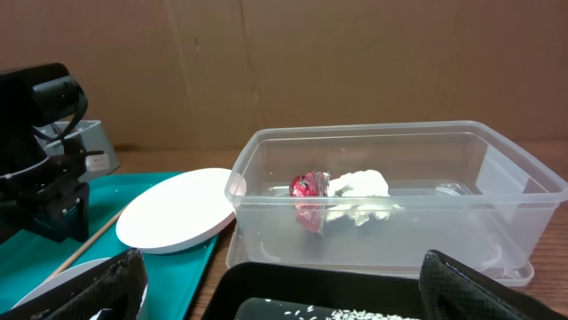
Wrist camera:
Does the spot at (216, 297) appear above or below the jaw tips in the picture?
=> below
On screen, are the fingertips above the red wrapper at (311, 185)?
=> no
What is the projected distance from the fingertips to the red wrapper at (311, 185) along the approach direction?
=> approximately 281 mm
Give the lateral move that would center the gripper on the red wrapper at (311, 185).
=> 39 mm right
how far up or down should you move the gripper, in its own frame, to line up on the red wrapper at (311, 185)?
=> 131 mm down
